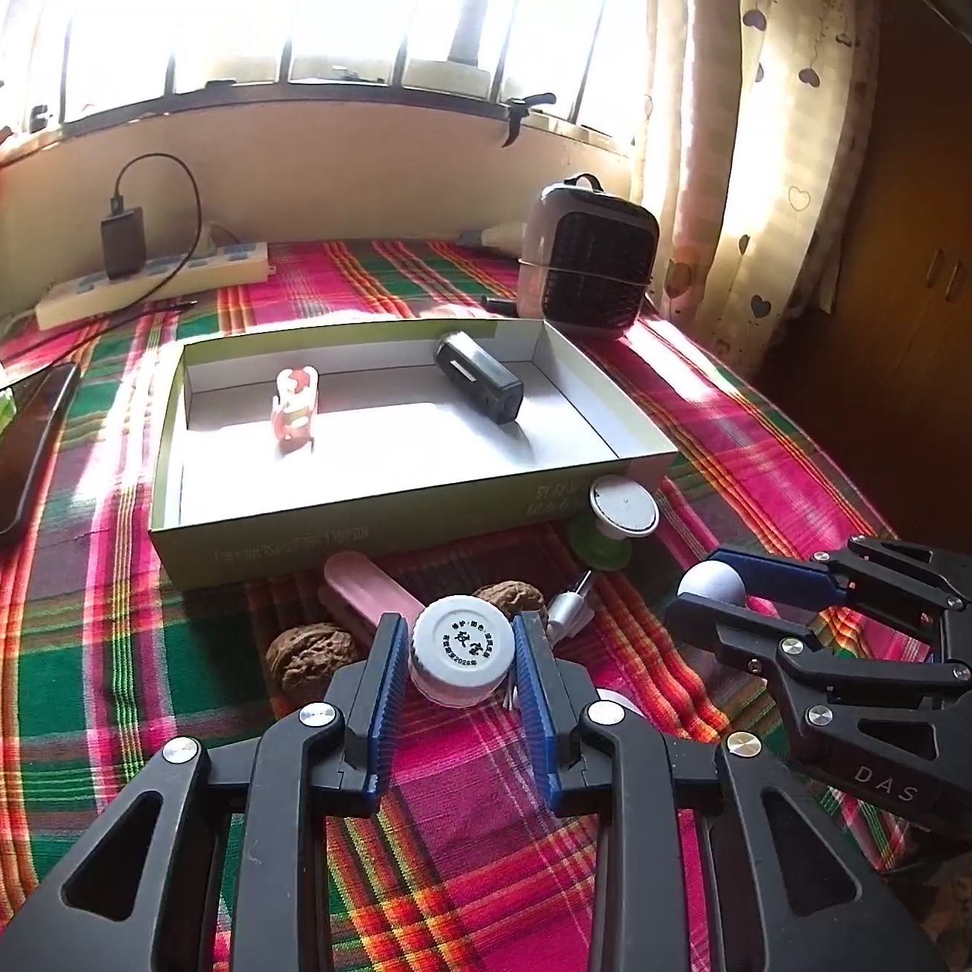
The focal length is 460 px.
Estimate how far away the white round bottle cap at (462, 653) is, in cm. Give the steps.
Physical size ≈ 3.0 cm
Edges: (460, 708), (465, 595)
Size in pixels = √((465 − 460)² + (708 − 595)²) = 113 px
Distance = focal length × physical size ÷ size in pixels = 460 × 3.0 ÷ 113 = 12.2 cm
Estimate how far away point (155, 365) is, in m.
0.261
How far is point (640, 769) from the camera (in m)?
0.062
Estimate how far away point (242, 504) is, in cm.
19.2
